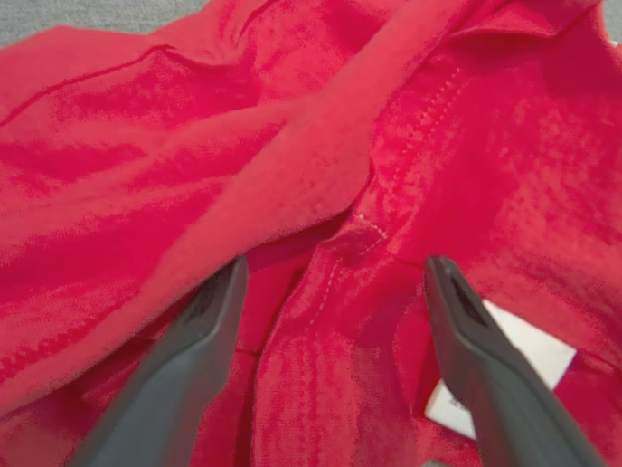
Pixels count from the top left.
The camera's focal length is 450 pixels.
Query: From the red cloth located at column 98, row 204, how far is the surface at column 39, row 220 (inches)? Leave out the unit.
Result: 0.5
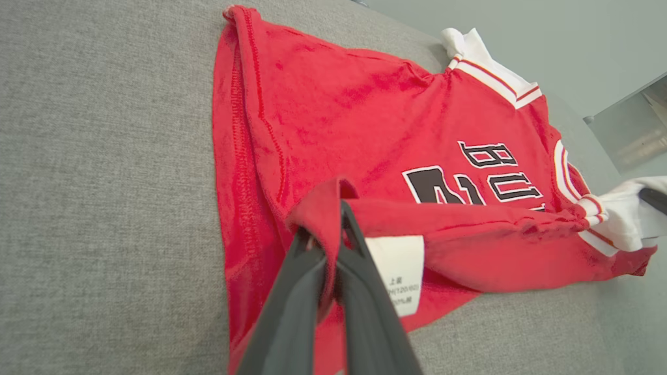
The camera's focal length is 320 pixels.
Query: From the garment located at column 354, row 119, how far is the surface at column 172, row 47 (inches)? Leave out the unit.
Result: 5.0
